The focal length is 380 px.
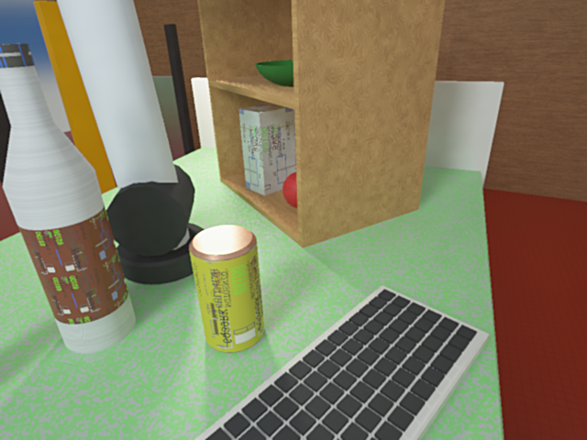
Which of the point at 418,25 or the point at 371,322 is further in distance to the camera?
the point at 418,25

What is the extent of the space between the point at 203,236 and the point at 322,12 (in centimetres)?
31.1

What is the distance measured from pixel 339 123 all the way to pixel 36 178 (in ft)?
1.219

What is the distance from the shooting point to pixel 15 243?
638 millimetres

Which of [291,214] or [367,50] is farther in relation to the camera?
[291,214]

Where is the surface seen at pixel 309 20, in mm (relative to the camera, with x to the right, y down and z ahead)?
(19, -241, 462)

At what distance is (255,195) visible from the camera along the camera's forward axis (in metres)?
0.760

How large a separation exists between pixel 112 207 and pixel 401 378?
1.246 ft

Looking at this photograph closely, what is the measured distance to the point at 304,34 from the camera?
465 mm

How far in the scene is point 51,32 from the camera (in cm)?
182.2

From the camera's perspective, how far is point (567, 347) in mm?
1500

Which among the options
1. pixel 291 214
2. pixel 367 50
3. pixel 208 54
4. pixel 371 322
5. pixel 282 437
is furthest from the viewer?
pixel 208 54

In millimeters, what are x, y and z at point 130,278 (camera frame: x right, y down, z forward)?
(-221, 79, 519)

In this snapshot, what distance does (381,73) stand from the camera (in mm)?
546

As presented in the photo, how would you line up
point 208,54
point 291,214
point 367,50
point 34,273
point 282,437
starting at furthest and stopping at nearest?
1. point 208,54
2. point 291,214
3. point 34,273
4. point 367,50
5. point 282,437

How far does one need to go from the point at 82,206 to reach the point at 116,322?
0.137 meters

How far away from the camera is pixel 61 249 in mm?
355

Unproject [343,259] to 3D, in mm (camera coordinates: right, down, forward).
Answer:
(73, 59, 560)

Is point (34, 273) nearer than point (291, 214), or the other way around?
point (34, 273)

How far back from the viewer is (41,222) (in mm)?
340

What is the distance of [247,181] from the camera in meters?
0.787

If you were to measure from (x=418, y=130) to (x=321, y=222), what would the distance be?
0.224m

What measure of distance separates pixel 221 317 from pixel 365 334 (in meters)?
0.150
